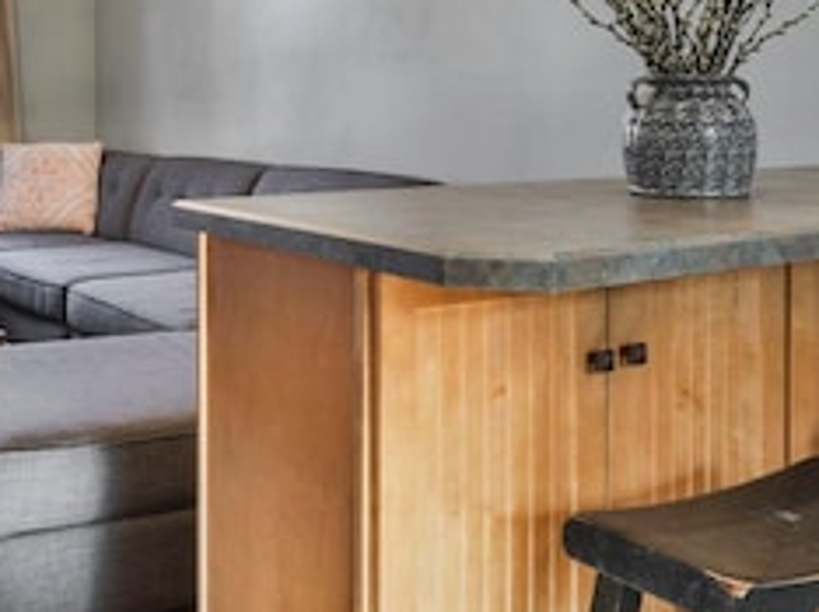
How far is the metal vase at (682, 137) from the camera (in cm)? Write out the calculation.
Edges: (623, 137), (759, 137)
Physical size ≈ 20.4 cm
Size in pixels = 759 - 623 = 136 px
Focal length ≈ 1180 px
Depth = focal length × physical size / size in pixels = 1180 × 20.4 / 136 = 177.0 cm
